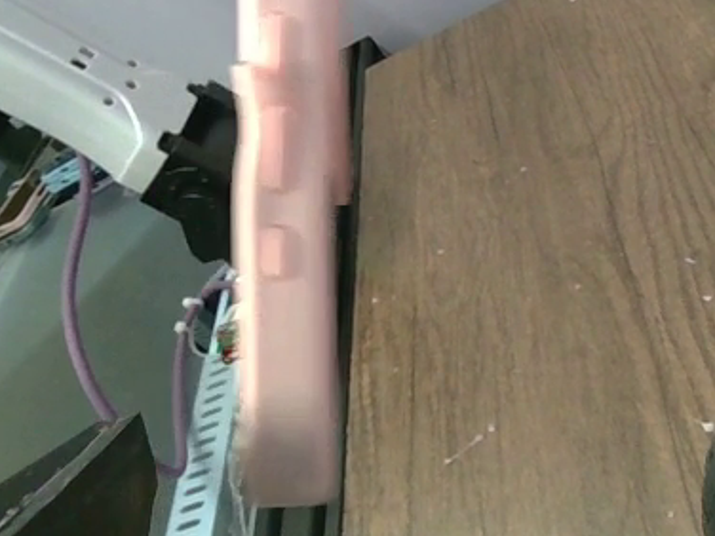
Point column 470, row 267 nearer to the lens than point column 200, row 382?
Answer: yes
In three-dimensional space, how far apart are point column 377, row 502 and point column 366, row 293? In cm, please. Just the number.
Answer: 15.0
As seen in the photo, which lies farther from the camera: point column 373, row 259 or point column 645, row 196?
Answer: point column 373, row 259
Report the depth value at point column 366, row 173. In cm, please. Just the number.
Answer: 60.0
